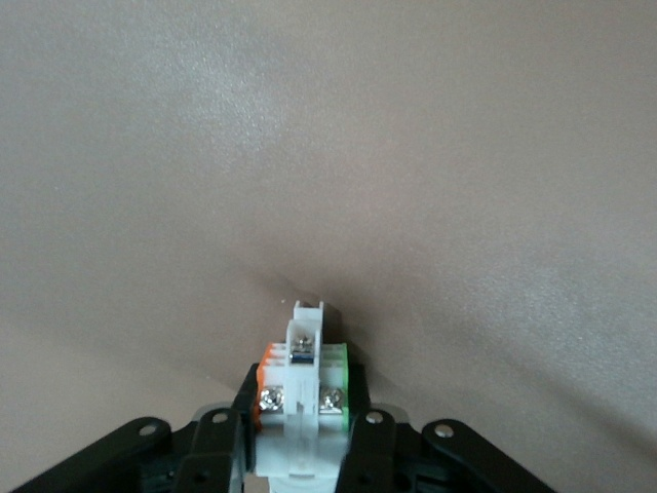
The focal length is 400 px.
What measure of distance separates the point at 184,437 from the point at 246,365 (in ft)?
0.16

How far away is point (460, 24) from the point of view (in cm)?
14.0

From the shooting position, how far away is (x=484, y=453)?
3.95 inches

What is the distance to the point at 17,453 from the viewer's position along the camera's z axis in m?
0.18

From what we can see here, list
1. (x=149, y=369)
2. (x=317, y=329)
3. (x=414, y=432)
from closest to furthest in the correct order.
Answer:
(x=414, y=432)
(x=317, y=329)
(x=149, y=369)

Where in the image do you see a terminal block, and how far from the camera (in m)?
(304, 395), 0.126 m

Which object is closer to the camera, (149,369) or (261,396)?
(261,396)

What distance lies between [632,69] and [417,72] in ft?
0.24

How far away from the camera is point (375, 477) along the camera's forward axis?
0.09 meters

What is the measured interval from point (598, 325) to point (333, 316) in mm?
101

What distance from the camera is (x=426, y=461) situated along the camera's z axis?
0.347 ft

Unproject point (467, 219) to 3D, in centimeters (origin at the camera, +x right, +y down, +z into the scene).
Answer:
(5.1, -1.2, 14.8)

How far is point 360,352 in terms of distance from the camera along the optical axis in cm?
15.8

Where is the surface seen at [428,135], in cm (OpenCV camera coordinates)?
(3.5, -4.2, 14.5)

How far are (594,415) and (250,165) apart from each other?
0.17 metres

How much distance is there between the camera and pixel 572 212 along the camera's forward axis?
0.14 meters

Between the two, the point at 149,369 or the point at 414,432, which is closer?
the point at 414,432

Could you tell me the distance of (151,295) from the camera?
0.16 metres
